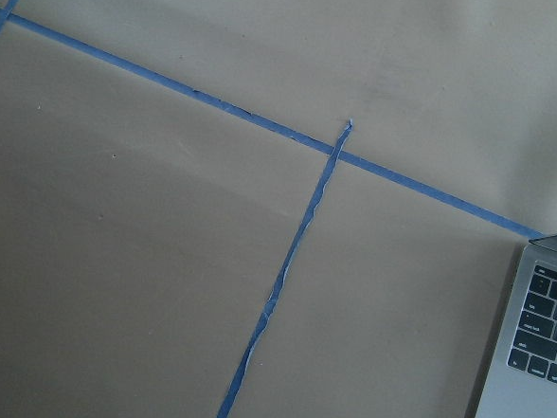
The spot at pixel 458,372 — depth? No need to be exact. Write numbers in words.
Four hundred twenty-three millimetres.

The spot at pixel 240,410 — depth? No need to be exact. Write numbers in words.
Four hundred eighteen millimetres.

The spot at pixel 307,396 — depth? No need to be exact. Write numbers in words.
Four hundred twenty millimetres.

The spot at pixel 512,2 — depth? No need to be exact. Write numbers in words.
Four hundred eighty-seven millimetres.

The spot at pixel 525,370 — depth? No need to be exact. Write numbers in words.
Four hundred eighteen millimetres.

